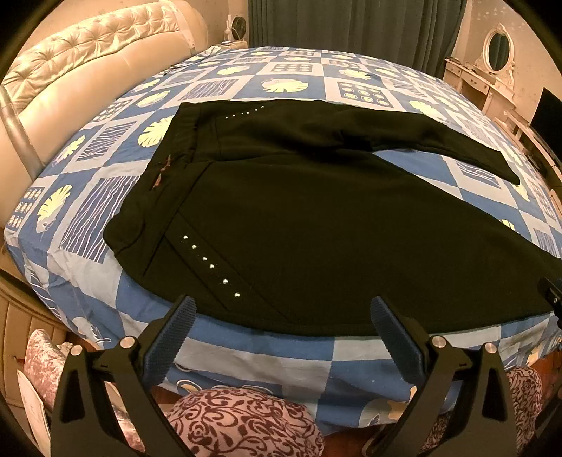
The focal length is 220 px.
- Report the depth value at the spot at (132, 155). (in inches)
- Around 12.6 in.
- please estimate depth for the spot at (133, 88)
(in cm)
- Around 65.8 cm.
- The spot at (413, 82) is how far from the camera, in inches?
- Around 26.9 in.
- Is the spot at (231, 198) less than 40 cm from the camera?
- Yes.
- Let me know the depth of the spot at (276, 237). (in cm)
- Around 19.6 cm.
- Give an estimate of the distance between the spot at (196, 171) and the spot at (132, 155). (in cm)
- Around 22.1 cm.
